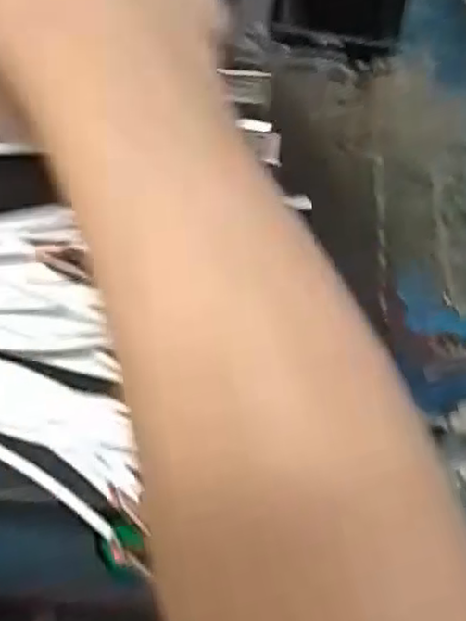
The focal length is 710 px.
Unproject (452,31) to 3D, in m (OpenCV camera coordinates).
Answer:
(0.127, -0.162, 0.405)

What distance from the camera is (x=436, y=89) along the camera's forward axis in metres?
0.376

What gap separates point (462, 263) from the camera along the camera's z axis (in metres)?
0.311

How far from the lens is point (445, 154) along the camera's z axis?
353 millimetres

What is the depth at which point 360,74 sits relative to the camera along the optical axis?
1.269 feet

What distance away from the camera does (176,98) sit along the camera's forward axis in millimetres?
182

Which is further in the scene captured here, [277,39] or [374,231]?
[277,39]

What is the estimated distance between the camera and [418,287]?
30.3 centimetres

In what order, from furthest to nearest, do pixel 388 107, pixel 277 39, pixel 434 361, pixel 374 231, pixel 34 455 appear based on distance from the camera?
pixel 277 39 → pixel 388 107 → pixel 374 231 → pixel 434 361 → pixel 34 455

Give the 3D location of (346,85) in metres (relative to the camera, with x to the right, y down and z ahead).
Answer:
(0.062, -0.123, 0.384)

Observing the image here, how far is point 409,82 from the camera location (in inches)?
14.86

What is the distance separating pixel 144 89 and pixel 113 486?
0.442ft

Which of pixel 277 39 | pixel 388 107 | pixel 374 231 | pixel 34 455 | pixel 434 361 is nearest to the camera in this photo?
pixel 34 455

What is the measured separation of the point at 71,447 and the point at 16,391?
3.2cm

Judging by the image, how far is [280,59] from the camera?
40.0 cm

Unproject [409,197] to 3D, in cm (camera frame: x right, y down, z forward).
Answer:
(8.5, -5.4, 33.8)

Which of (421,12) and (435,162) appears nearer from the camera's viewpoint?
(435,162)

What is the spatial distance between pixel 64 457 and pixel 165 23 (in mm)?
150

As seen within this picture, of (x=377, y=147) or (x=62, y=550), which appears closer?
(x=62, y=550)

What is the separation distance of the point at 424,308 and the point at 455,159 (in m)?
0.097

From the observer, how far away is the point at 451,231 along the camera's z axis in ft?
1.065

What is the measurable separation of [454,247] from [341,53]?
147mm

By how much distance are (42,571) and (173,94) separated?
0.734 ft
